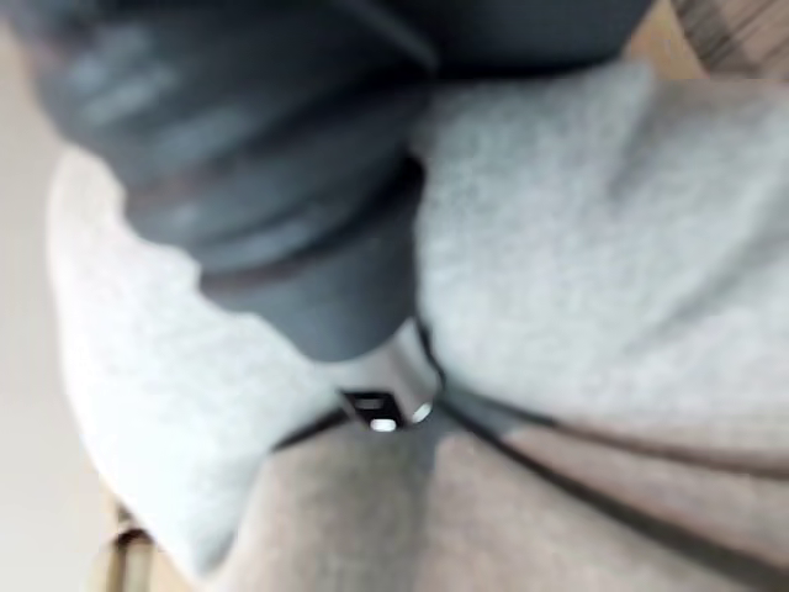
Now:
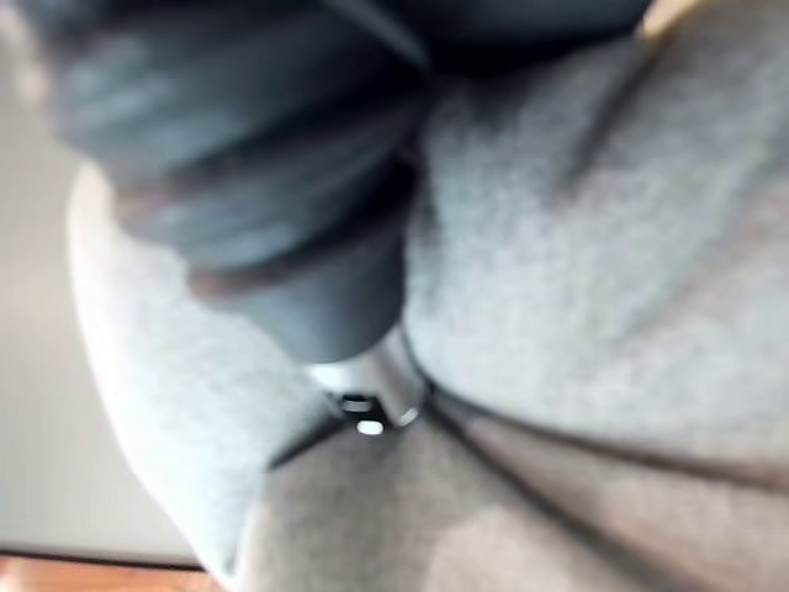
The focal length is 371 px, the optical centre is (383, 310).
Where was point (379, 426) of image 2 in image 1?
moved
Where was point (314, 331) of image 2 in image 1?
moved
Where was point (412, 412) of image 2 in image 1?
moved
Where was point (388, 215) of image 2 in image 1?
on the gripper
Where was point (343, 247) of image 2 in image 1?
moved
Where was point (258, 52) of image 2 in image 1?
on the gripper
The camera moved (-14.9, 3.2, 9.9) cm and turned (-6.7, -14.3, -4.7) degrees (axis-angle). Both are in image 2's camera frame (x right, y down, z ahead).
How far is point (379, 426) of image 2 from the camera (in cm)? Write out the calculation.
Match in image 1: it moved, so can't triangulate
Depth: about 8.7 cm
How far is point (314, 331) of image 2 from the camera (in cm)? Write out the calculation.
Match in image 1: it moved, so can't triangulate
Depth: about 6.5 cm
